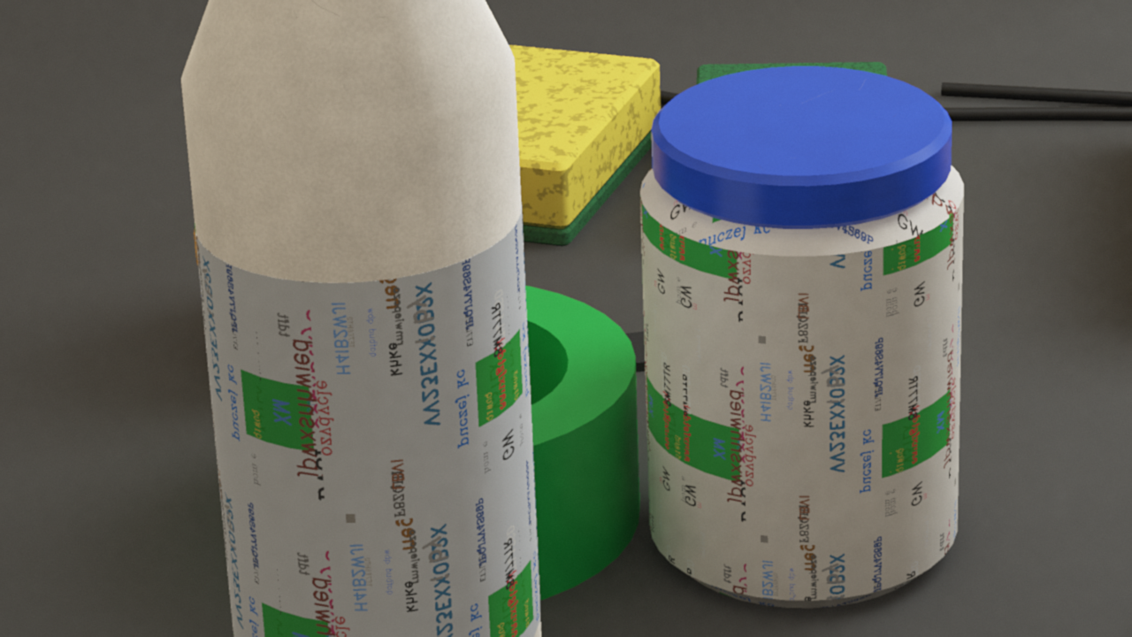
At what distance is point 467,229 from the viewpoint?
0.725 meters

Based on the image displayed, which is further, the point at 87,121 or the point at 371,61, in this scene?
the point at 87,121

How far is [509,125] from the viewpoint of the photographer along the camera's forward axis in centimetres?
73.3

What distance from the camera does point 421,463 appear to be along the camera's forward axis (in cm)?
74.2

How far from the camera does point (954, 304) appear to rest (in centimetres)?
85.8

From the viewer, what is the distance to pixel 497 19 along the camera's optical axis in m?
1.290

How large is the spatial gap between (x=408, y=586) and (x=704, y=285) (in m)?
0.131

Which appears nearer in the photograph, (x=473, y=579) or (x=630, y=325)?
(x=473, y=579)

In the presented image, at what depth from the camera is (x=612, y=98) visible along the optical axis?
112.9 centimetres

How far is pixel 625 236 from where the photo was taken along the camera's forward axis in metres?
1.097

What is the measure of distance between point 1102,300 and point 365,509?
371mm

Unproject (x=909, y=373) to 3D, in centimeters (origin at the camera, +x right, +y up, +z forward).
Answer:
(9.0, -1.4, 84.7)

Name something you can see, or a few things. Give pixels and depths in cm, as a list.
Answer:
- jar (802, 334): 83.3 cm

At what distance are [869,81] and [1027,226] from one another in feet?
0.765

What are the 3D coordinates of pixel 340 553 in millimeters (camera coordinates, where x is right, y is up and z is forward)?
(-52, -54, 750)

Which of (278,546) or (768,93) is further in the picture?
(768,93)

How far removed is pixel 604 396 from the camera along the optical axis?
0.887 metres

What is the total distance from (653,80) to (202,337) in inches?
8.28
